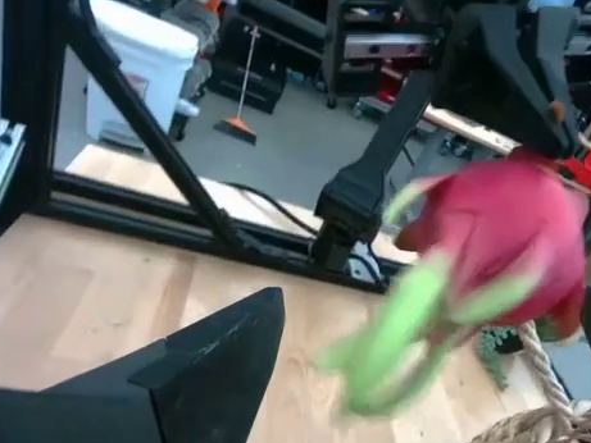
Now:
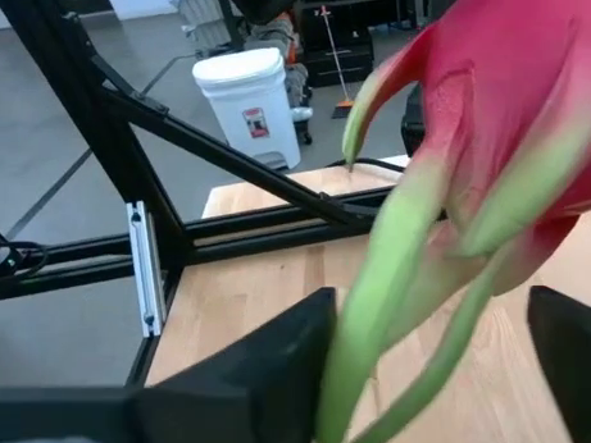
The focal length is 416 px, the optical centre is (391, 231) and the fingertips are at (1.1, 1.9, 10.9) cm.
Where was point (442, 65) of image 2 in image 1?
[458, 203]
